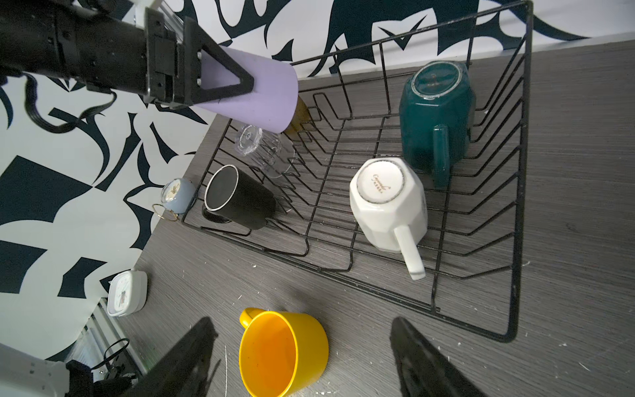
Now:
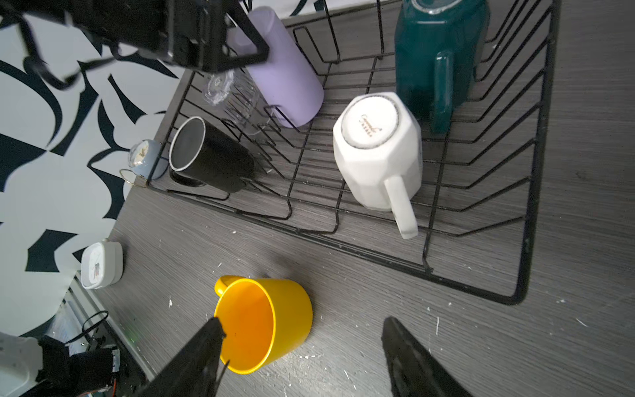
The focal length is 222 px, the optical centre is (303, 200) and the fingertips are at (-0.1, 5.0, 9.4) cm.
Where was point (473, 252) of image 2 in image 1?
[478, 294]
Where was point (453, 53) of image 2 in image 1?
[447, 126]
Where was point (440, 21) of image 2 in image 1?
[434, 104]
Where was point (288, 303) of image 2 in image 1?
[308, 337]
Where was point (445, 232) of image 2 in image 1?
[451, 274]
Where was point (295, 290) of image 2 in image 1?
[313, 325]
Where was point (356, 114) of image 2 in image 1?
[369, 174]
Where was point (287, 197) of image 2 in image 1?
[305, 235]
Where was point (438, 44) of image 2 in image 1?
[434, 119]
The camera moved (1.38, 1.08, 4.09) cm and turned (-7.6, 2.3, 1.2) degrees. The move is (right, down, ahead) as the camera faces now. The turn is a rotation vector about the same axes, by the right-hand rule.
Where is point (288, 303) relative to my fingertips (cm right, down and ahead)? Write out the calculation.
Match in image 1: (308, 337)
Lens distortion: small
With the camera's turn undone = (308, 337) rotated by (7.6, -2.3, -1.2) degrees = (301, 299)
Disparity in x = 301 − 288 = 13 px
Pixels from centre = 301 − 303 = -2 px
Depth = (focal length × move right − pixels from centre × move ahead) ÷ disparity = (222 × 1.38 − (-2) × 4.09) ÷ 13 = (306.36 − (-8.18)) ÷ 13 = 314.54 ÷ 13 = 24.2 cm
Right of the camera ≈ -1.5 cm
Down from the camera ≈ 10.5 cm
Offset = (right, down, depth) − fingertips = (-1.5, 10.5, 24.2) − (-0.1, 5.0, 9.4) = (-1.4, 5.5, 14.8) cm
Would closing now pinch that exact spot? no
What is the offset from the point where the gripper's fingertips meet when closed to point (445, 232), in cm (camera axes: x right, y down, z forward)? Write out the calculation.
Match in image 1: (451, 274)
Lens distortion: small
With the camera's turn undone = (451, 274) rotated by (7.6, -2.3, -1.2) degrees = (435, 238)
Disparity in x = 435 − 445 = -10 px
Pixels from centre = 435 − 303 = 132 px
Depth = (focal length × move right − pixels from centre × move ahead) ÷ disparity = (222 × 1.38 − 132 × 4.09) ÷ (-10) = (306.36 − 539.88) ÷ (-10) = -233.52 ÷ (-10) = 23.4 cm
Right of the camera ≈ 15.1 cm
Down from the camera ≈ 3.2 cm
Offset = (right, down, depth) − fingertips = (15.1, 3.2, 23.4) − (-0.1, 5.0, 9.4) = (15.2, -1.8, 14.0) cm
Would closing now pinch that exact spot? no
